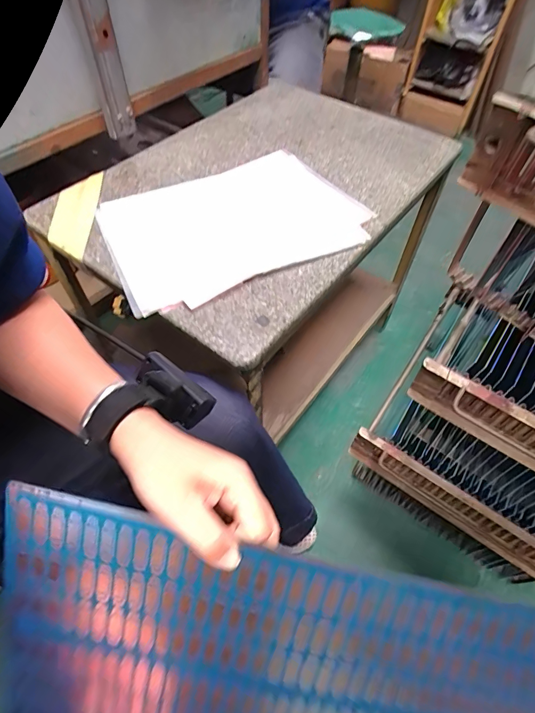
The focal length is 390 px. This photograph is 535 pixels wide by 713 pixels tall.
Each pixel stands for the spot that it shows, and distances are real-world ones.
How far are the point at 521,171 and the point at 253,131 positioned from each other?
1.545ft

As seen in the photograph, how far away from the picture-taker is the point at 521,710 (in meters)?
0.282

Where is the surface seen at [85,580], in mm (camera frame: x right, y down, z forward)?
(-130, 160, 279)

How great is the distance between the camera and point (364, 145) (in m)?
0.672

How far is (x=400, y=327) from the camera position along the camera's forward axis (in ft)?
3.653

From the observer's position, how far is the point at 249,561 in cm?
25.6

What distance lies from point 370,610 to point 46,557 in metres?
0.227

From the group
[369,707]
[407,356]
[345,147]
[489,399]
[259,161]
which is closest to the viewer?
[369,707]

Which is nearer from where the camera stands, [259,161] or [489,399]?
[489,399]

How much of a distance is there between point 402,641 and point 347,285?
0.844 metres

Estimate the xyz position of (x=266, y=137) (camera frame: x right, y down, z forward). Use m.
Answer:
(-0.001, -0.380, 0.680)

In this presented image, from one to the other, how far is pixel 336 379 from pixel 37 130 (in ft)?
2.559

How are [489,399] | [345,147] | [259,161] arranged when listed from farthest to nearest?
[345,147] → [259,161] → [489,399]

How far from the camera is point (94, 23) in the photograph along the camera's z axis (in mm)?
486

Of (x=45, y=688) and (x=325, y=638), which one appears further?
(x=45, y=688)

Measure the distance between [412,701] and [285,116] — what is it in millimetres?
824

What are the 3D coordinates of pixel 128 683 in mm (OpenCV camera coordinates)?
(-106, 251, 301)

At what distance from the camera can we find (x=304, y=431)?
0.947 meters

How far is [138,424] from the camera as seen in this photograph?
0.283 metres

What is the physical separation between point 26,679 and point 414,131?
87.7 cm

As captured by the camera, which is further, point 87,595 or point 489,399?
point 489,399

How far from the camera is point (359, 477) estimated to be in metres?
0.865

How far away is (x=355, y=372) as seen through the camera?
1.047 m
